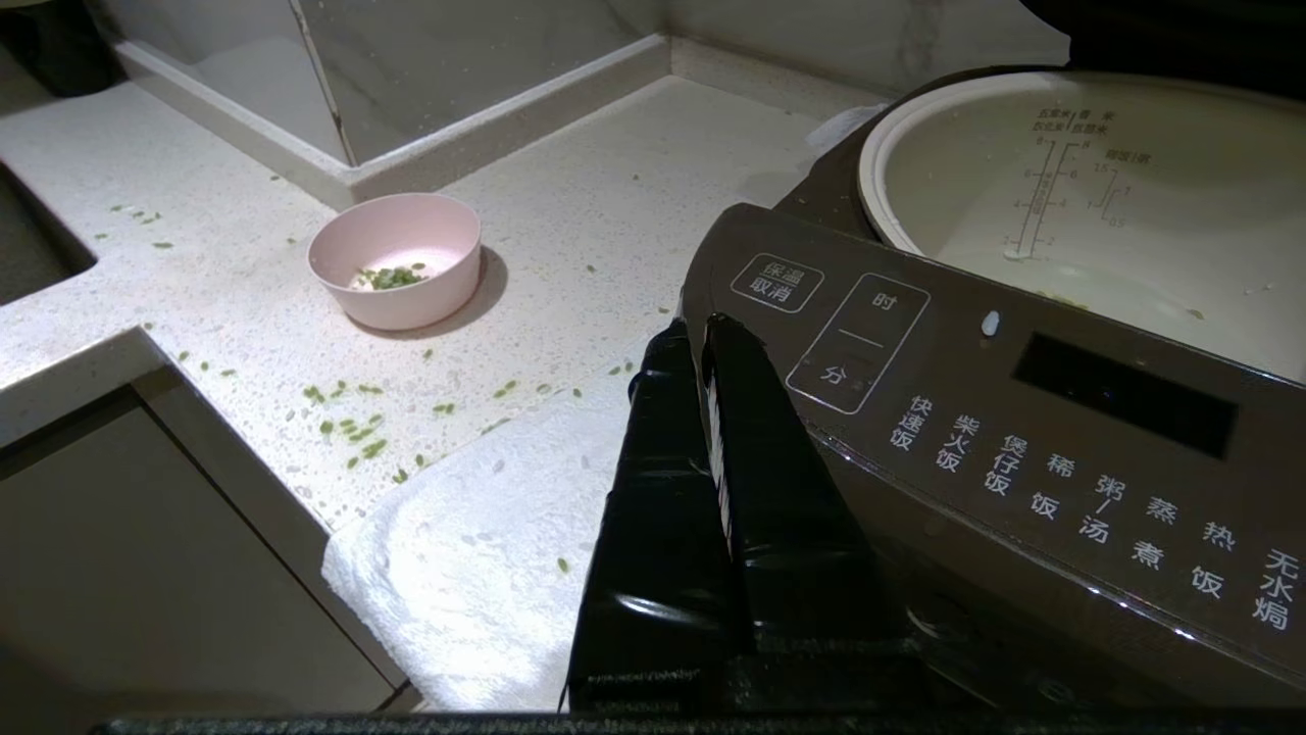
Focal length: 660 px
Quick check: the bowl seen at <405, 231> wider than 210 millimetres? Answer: no
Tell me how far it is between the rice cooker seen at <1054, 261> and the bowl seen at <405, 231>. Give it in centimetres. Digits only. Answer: 44.3
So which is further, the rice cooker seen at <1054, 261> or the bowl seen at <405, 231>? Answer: bowl
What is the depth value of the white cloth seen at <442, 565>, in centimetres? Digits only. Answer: 32.7
